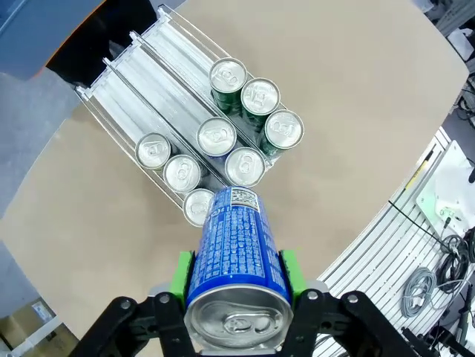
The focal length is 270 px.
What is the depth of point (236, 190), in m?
0.199
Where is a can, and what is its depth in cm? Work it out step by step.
Pixel: (197, 202)
Endpoints: (189, 222), (202, 188)
Size in pixels = sqrt((202 - 189)^2 + (222 - 188)^2) = 36 px
True size ≈ 5.0 cm
Distance = focal length * true size / size in pixels = 270 * 5.0 / 36 = 37.5 cm
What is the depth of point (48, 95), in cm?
136.1
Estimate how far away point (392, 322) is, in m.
0.615
